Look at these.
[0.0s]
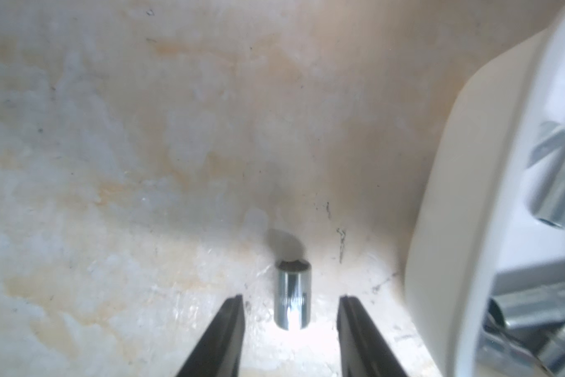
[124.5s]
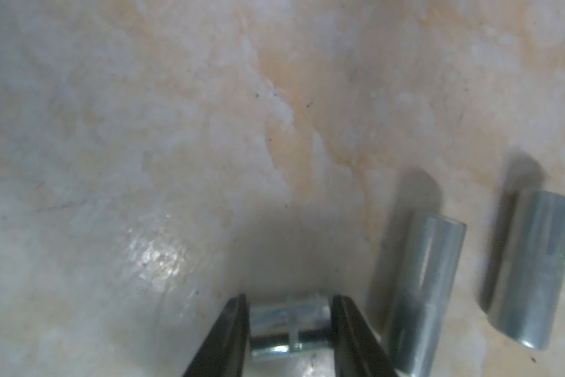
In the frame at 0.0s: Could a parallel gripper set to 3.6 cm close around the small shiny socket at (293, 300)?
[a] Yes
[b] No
a
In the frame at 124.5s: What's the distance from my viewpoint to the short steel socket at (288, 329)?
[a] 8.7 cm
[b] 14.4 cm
a
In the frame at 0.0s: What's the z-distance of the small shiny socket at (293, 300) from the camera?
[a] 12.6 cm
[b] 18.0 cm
a
